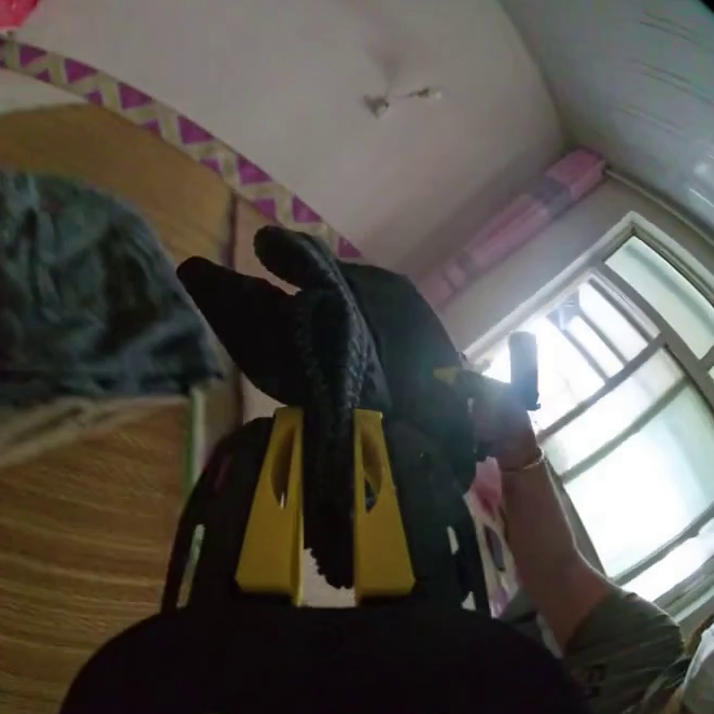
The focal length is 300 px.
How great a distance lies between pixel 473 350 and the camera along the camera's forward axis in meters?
2.48

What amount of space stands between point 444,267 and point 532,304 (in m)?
0.83

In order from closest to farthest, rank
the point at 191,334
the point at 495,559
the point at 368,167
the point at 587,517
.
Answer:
the point at 191,334, the point at 495,559, the point at 587,517, the point at 368,167

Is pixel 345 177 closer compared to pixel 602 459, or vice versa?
pixel 602 459

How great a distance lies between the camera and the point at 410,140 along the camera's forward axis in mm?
2027

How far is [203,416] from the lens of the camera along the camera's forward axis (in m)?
0.54

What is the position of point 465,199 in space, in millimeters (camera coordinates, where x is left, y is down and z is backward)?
(-990, -1449, -2521)

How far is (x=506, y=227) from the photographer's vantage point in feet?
7.79

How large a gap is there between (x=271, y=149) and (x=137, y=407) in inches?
83.20

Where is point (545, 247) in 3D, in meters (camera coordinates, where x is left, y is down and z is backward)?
(-1.641, -1.007, -2.323)

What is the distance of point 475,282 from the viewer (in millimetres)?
2636

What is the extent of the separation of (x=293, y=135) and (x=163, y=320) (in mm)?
2049

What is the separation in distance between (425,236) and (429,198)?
373mm

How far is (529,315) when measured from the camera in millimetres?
2375

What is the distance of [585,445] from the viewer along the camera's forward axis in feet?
5.80

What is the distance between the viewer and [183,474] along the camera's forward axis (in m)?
0.40

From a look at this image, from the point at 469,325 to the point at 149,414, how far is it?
8.277 feet

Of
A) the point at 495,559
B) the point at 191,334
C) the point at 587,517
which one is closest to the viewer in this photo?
the point at 191,334

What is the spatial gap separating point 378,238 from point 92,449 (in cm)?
265.0

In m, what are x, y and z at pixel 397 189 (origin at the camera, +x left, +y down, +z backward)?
(-0.346, -1.386, -2.323)

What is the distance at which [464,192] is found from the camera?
2.47 metres

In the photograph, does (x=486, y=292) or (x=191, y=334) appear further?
(x=486, y=292)
